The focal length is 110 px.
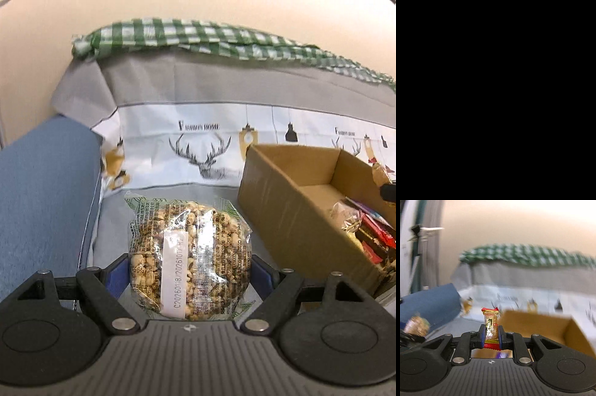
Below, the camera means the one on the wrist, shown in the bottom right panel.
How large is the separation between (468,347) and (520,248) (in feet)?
2.400

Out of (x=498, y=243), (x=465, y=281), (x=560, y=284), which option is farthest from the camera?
(x=498, y=243)

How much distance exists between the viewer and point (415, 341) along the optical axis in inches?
7.23

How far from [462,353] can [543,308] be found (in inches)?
25.09

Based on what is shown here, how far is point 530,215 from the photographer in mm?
705

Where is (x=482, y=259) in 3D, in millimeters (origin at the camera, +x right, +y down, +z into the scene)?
(-101, -254, 704)

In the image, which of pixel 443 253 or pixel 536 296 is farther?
pixel 443 253

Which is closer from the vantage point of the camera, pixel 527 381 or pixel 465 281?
pixel 527 381

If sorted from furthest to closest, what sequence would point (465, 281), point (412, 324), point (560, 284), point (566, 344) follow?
1. point (465, 281)
2. point (560, 284)
3. point (566, 344)
4. point (412, 324)

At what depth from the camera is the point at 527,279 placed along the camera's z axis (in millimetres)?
668

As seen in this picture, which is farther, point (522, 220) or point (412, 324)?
point (522, 220)

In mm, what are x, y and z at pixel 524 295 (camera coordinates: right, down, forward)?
(162, -14, 670)

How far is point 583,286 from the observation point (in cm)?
57.5

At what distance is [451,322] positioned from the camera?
562mm

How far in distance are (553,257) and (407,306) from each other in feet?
2.669

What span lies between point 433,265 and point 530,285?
0.912 metres

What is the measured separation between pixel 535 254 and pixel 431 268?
917mm

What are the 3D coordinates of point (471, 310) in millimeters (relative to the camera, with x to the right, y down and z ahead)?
(-166, 79, 686)

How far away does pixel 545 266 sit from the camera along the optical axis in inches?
24.99

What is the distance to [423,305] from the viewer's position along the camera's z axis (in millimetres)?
405

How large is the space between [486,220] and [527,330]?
909mm

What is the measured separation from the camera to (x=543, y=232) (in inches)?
28.20

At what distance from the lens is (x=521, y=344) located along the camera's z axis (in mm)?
75
